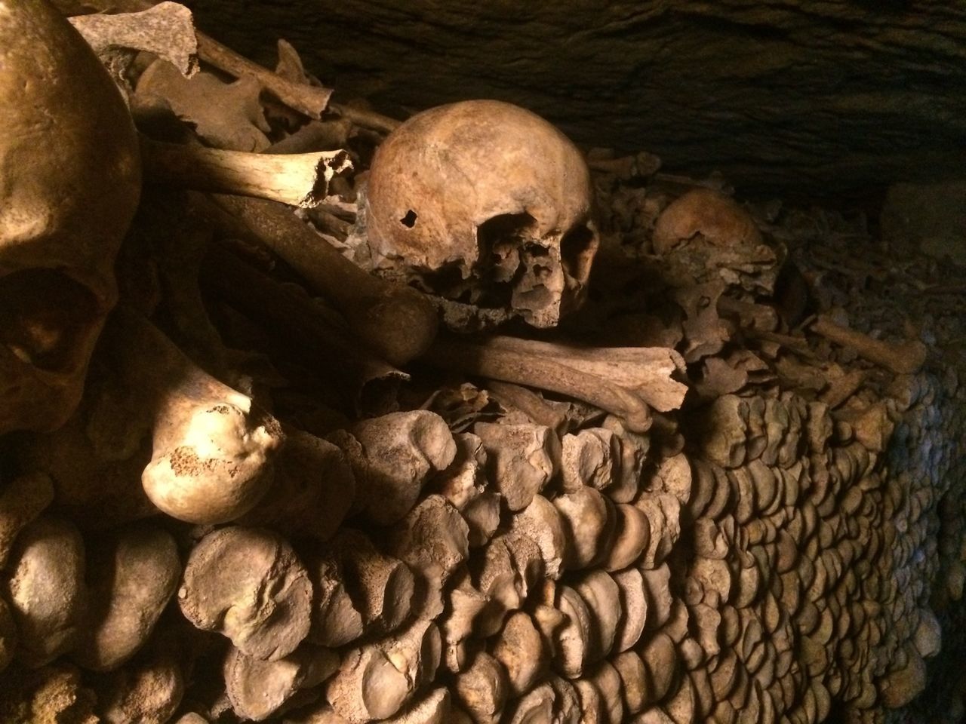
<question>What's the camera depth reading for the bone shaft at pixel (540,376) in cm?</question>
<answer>79.5 centimetres.</answer>
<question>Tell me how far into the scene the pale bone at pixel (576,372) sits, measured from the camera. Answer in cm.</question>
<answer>80.6 centimetres.</answer>
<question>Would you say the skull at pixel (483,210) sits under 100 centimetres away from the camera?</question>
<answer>Yes.</answer>
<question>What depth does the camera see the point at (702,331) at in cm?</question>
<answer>96.5 centimetres.</answer>
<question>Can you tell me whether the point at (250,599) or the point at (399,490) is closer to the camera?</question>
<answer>The point at (250,599).</answer>
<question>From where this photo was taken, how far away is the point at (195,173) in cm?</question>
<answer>55.8 centimetres.</answer>
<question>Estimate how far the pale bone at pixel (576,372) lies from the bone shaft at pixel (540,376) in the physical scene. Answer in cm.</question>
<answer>2.8 centimetres.</answer>
